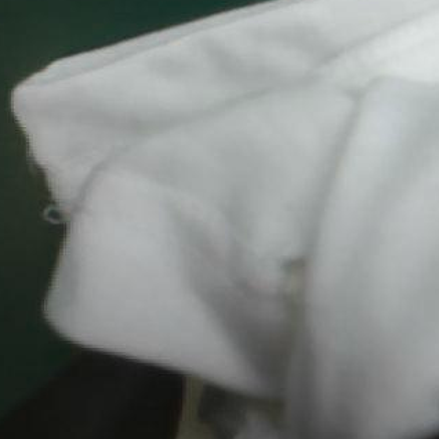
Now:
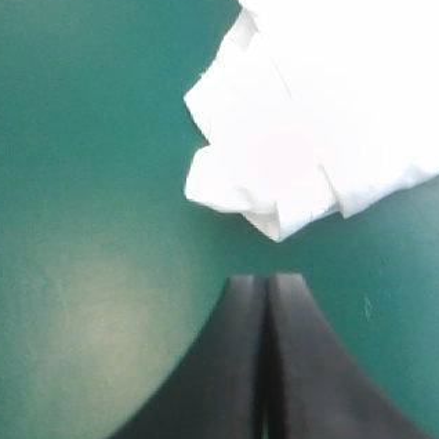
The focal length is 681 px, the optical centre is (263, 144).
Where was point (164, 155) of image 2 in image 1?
out of view
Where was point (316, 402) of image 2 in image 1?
on the gripper
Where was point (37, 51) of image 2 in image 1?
out of view
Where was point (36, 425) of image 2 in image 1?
out of view
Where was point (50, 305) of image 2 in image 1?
out of view
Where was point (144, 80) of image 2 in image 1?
out of view
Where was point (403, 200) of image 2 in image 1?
out of view
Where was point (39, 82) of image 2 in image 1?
out of view
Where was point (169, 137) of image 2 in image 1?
out of view
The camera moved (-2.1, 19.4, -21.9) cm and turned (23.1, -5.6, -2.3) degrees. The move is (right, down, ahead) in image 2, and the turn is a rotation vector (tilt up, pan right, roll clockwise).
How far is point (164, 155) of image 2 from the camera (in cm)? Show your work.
In image 1: out of view, so can't triangulate
Depth ≈ 32.5 cm
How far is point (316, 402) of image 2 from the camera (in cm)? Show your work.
In image 1: it moves with the camera, so can't triangulate
Depth ≈ 7.7 cm
